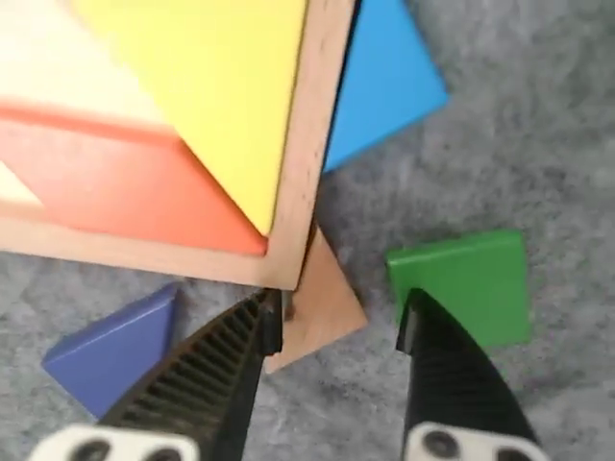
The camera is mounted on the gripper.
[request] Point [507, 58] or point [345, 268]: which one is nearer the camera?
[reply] Should be point [507, 58].
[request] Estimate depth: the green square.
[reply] Approximately 11.4 cm.
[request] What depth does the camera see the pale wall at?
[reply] No pale wall in view, so I can't say.
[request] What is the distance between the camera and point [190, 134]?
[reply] 9.4 cm from the camera.
